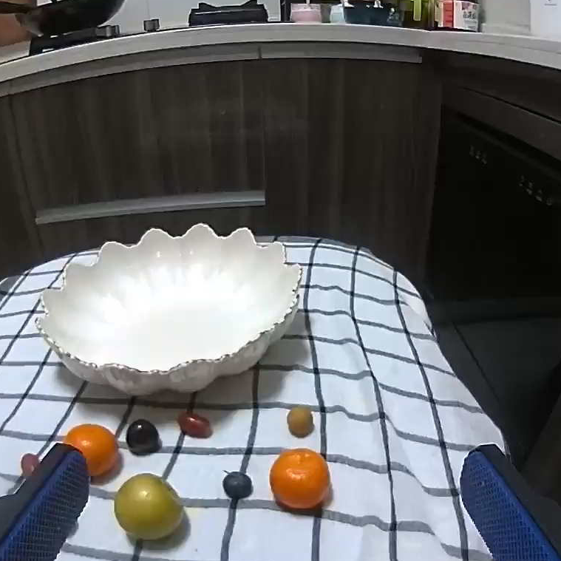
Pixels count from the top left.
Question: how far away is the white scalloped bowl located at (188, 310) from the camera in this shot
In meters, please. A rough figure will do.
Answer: Looks like 0.53m.

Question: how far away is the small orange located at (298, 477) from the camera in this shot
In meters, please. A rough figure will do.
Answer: Looks like 0.30m.

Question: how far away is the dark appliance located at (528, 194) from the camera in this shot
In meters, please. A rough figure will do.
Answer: Looks like 0.60m.

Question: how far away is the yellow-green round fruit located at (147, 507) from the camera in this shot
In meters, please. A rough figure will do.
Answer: Looks like 0.27m.

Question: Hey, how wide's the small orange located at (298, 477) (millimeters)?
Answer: 41mm wide.

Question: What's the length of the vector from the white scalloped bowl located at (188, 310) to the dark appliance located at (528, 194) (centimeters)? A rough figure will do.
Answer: About 53cm.

